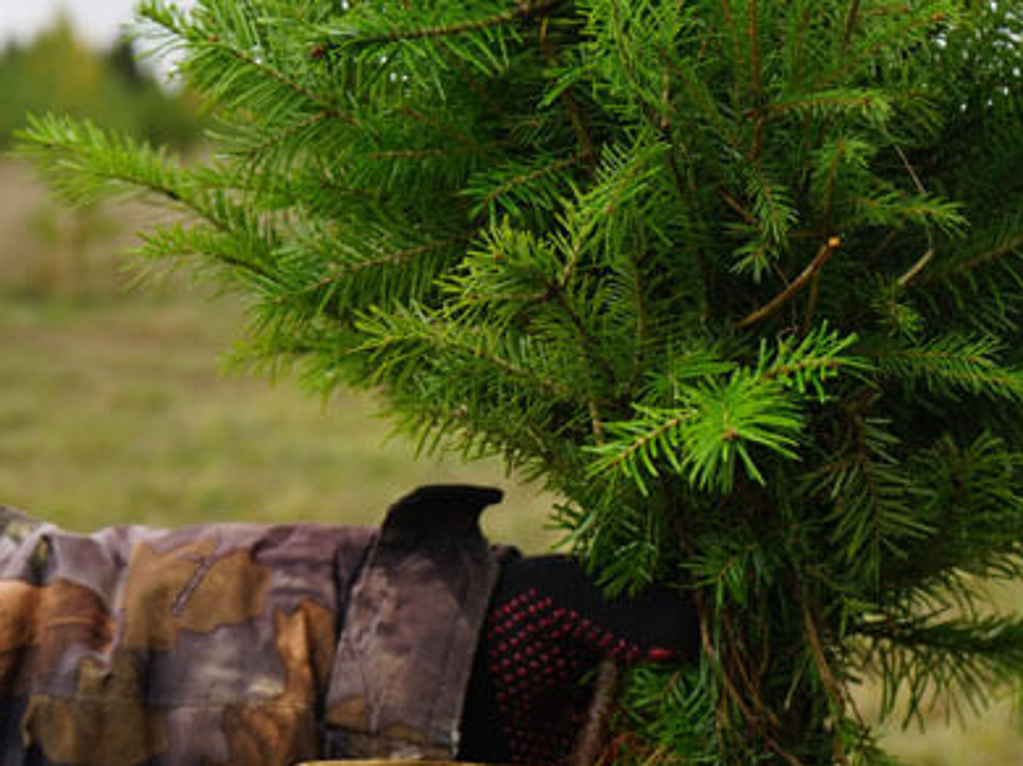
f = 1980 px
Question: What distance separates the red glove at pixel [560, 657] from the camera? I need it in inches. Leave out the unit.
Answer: 29.1

